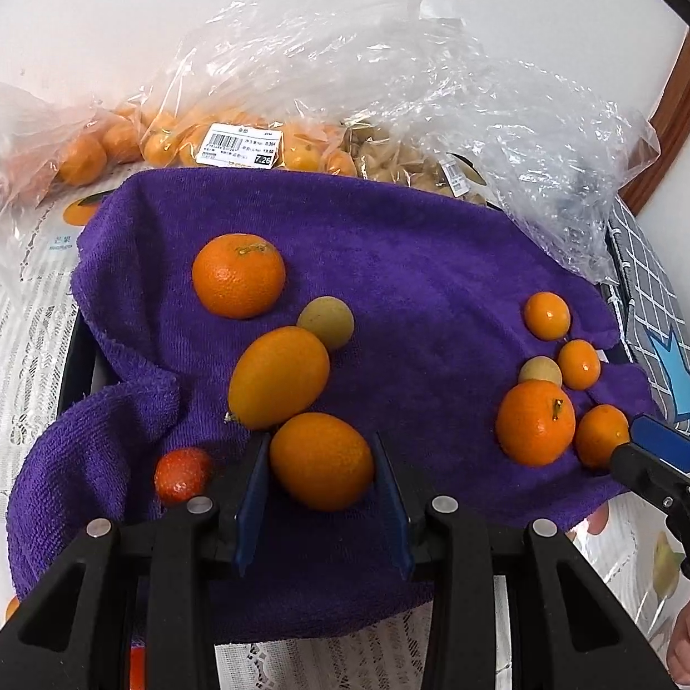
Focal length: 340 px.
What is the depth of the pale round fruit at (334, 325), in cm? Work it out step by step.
Real span ≈ 2.3 cm
Edges: (308, 304), (350, 338)
Span in the image = √((350 − 308)² + (338 − 304)²) = 54 px
Depth = focal length × real span ÷ span in the image = 340 × 2.3 ÷ 54 = 14.5 cm
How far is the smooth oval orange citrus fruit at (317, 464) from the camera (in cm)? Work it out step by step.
Real span ≈ 3.1 cm
Edges: (289, 493), (354, 429)
Span in the image = √((354 − 289)² + (493 − 429)²) = 91 px
Depth = focal length × real span ÷ span in the image = 340 × 3.1 ÷ 91 = 11.6 cm
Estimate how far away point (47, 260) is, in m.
0.151
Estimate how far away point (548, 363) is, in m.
0.160
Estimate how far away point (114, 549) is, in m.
0.061
